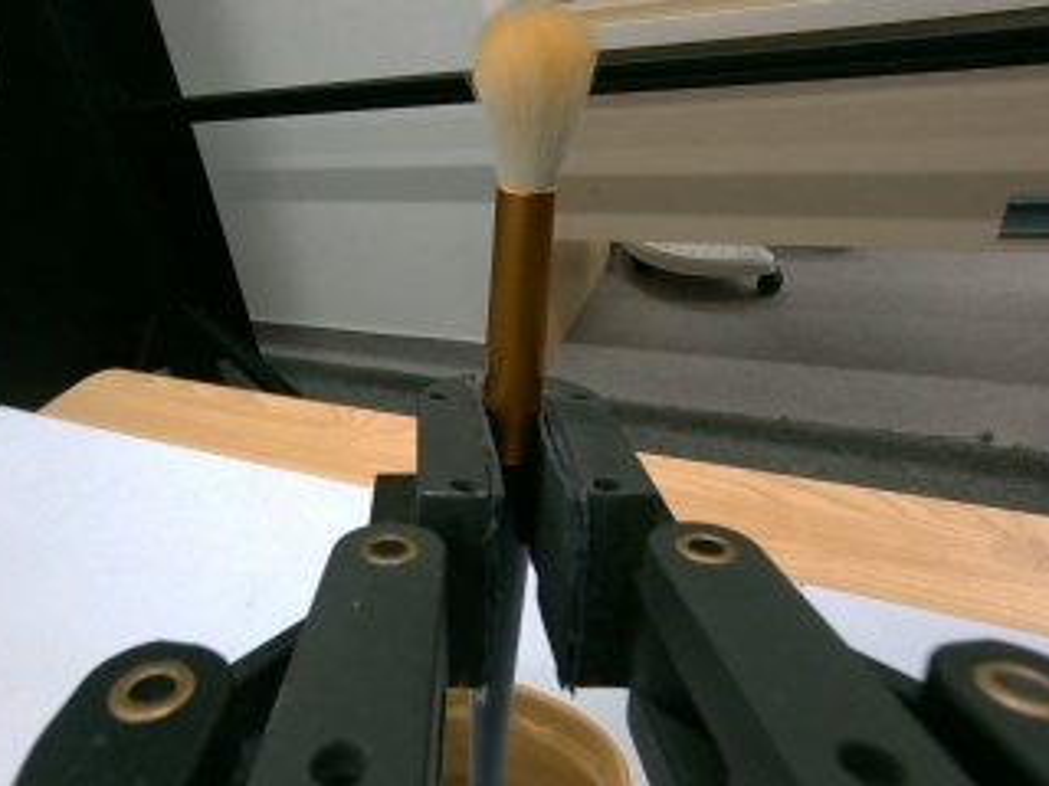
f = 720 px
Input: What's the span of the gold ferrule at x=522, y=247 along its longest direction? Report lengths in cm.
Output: 3.7 centimetres
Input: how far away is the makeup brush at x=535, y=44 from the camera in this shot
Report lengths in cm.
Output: 7.8 centimetres
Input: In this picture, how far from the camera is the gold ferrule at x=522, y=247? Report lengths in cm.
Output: 8.9 centimetres
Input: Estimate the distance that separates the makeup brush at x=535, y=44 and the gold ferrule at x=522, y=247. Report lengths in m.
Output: 0.023 metres
